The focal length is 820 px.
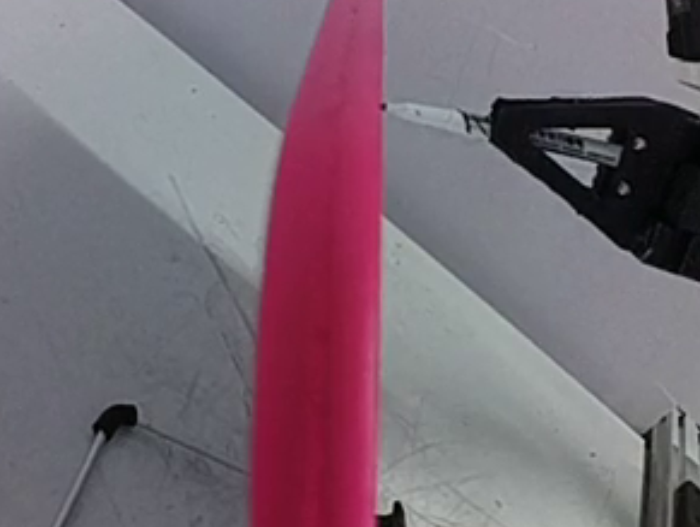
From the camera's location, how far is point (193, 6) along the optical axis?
2.474 ft

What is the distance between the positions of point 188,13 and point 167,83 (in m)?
0.125

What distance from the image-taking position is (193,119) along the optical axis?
2.154ft

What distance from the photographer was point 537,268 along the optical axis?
73.1 cm

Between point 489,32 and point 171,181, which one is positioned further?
point 489,32

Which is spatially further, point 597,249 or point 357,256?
point 597,249

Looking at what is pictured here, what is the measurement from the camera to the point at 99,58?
0.637 meters

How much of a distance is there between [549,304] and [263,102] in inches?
12.98

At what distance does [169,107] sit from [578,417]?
0.429 meters

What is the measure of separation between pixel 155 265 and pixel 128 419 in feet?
0.416

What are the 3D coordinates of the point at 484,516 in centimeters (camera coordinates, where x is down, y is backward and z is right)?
(16.2, -50.7, 8.7)

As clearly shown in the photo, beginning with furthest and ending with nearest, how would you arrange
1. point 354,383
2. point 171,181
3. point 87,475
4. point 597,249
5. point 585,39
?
point 597,249, point 585,39, point 171,181, point 87,475, point 354,383

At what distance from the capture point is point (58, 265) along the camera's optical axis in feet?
1.472

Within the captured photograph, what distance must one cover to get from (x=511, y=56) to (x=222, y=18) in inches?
10.84

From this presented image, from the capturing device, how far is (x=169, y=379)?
1.434ft

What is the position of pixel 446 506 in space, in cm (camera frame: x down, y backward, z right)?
(15.0, -49.1, 6.0)

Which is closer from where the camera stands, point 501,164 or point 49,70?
point 49,70

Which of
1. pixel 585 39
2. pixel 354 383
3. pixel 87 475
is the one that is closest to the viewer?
pixel 354 383

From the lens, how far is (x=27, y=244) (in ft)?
1.454

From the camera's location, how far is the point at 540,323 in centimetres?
74.2

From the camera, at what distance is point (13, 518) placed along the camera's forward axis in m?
0.320

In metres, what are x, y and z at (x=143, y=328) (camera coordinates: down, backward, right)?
(0.037, -0.454, -0.117)

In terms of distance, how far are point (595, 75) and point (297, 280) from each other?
644 mm
